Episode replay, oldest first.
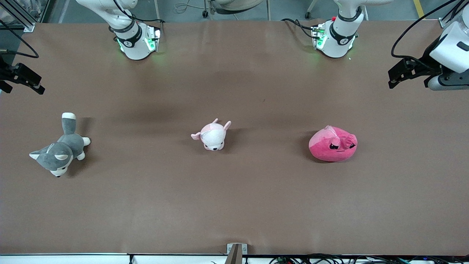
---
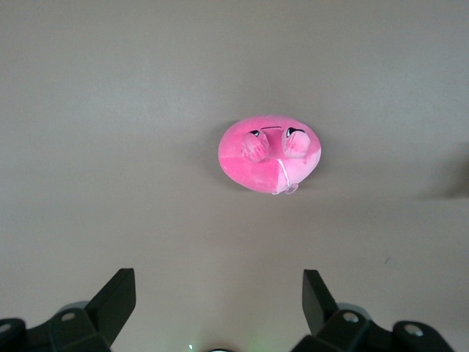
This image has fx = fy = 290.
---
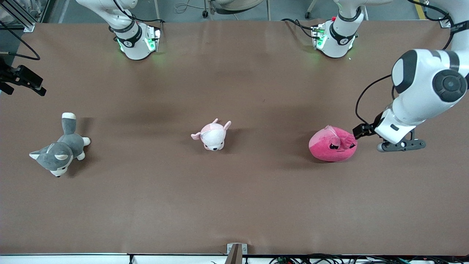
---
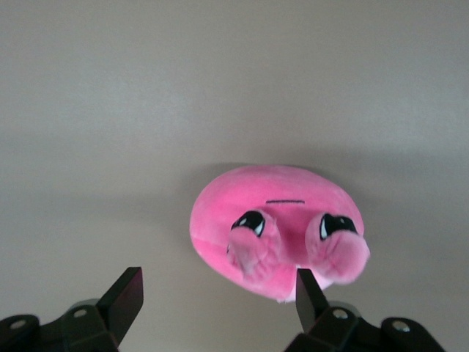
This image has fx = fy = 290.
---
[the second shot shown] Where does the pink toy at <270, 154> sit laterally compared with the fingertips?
right 6.5 cm
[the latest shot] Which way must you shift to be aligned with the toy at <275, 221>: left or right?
right
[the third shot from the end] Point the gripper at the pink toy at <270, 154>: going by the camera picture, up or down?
up
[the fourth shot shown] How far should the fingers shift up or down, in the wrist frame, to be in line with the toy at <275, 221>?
up 2.1 cm
